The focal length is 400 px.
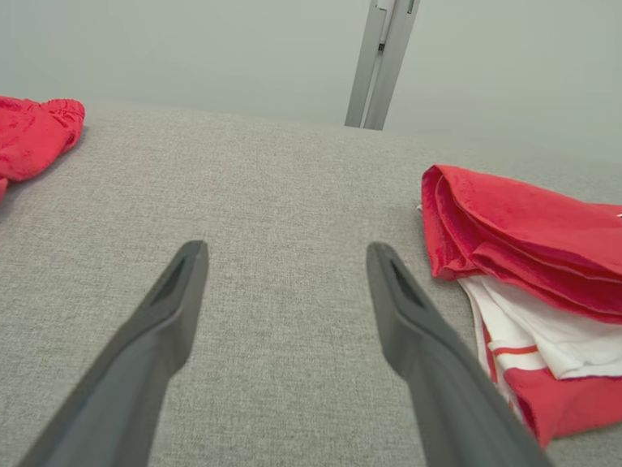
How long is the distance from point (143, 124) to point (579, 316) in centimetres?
39.9

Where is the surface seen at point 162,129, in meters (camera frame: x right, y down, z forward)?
(-0.151, -0.107, 0.391)

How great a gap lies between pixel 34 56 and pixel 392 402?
849 millimetres

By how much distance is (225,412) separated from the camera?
0.593 ft

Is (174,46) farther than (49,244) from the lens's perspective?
Yes

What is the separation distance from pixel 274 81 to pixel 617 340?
2.207ft

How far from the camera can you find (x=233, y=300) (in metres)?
0.227

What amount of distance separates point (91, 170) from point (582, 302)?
348 mm

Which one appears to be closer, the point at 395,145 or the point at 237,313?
the point at 237,313

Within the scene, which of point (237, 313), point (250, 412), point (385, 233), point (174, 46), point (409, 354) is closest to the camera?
point (409, 354)

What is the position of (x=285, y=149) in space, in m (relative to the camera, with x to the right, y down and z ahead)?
(-0.026, -0.083, 0.388)

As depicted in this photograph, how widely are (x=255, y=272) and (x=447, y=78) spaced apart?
665mm

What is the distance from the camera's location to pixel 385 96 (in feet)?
2.529

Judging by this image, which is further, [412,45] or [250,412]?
[412,45]

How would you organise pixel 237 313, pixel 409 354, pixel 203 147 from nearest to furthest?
1. pixel 409 354
2. pixel 237 313
3. pixel 203 147

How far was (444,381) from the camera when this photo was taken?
0.235ft

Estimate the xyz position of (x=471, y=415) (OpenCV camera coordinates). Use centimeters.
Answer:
(2.5, 2.9, 6.5)

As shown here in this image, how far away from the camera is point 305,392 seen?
195 millimetres

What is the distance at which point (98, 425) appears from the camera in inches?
2.25

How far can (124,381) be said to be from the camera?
0.064 metres

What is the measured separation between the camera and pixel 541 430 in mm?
186

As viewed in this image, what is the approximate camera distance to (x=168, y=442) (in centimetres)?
16.7
